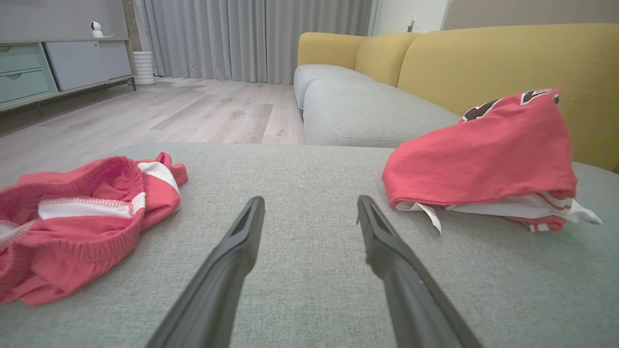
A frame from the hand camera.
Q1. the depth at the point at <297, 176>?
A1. around 0.313 m

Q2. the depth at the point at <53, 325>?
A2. around 0.143 m

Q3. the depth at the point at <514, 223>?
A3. around 0.252 m

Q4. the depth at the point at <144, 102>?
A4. around 2.020 m

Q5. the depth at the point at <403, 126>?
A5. around 0.668 m

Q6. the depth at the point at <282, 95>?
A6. around 2.672 m

